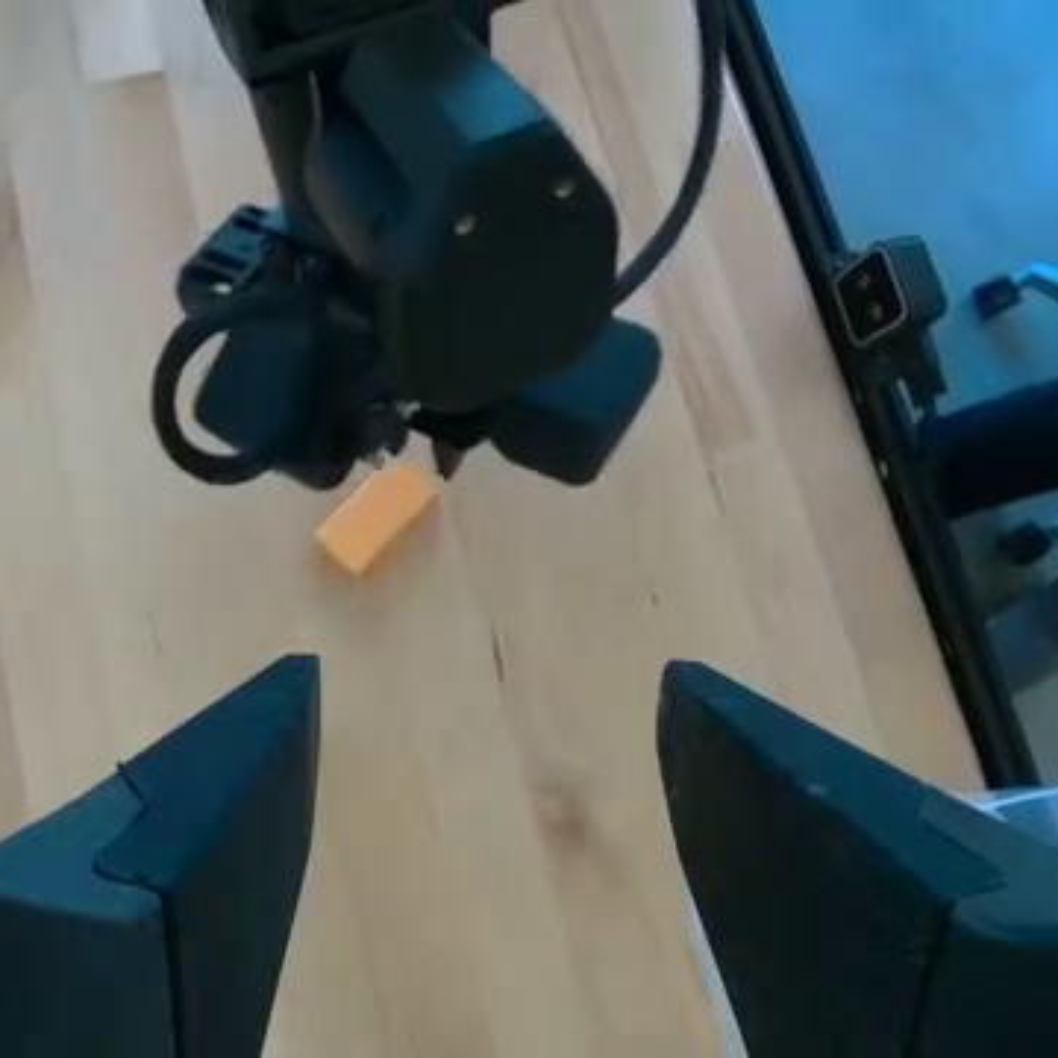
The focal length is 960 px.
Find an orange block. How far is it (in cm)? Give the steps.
Position in the image: (392, 498)
Edges: (332, 559), (420, 471)
Size in the image = √((420 − 332)² + (559 − 471)²) = 124 px
Actual size ≈ 6.5 cm
Distance = focal length × actual size / size in the image = 960 × 6.5 / 124 = 50.3 cm
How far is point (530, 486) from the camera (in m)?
0.510
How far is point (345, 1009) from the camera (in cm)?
44.5
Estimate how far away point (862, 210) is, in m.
1.410
